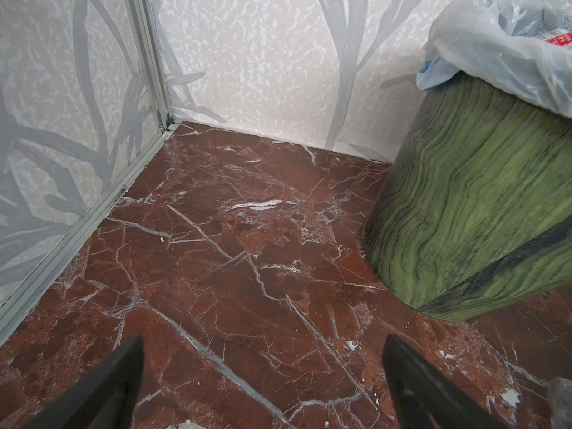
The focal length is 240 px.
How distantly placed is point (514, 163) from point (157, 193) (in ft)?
1.391

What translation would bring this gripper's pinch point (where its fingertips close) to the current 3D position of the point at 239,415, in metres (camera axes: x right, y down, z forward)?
(-0.036, 0.133, 0.138)

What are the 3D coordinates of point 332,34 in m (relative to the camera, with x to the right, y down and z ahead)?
(0.076, -0.285, 0.417)

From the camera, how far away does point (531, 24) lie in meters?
0.274

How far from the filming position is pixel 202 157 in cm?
45.4

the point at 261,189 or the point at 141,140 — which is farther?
the point at 141,140

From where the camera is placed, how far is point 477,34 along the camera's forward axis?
0.172 meters

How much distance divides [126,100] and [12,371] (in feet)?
1.384

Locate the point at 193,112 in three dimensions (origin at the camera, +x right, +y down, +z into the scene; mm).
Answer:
(-220, -223, 545)

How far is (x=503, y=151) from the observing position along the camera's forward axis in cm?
18.7

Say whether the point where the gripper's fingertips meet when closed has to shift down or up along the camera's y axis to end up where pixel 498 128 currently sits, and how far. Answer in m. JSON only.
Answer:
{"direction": "up", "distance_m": 0.107}

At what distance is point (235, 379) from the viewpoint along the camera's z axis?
0.249 m

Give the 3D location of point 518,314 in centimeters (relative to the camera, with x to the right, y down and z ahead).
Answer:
(30.8, 12.5, 35.6)

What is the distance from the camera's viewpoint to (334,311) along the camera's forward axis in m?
0.313

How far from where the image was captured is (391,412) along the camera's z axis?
25.9cm

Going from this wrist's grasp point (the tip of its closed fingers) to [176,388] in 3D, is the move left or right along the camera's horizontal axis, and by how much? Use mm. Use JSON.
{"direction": "left", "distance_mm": 101}

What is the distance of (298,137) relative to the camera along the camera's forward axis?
0.553 meters

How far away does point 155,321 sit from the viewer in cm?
26.7

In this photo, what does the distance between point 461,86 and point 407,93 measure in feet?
0.992

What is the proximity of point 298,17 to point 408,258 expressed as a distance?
0.391 metres

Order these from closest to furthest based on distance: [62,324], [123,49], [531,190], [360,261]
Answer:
[531,190]
[62,324]
[360,261]
[123,49]

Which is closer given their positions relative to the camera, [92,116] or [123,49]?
[92,116]

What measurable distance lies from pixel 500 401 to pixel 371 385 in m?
0.140

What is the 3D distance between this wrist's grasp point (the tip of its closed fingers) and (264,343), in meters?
0.202

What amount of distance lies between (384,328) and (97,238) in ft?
1.314

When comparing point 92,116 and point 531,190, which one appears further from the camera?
point 92,116

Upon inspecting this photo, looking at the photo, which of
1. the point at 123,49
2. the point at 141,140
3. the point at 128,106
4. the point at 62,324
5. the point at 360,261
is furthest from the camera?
the point at 141,140
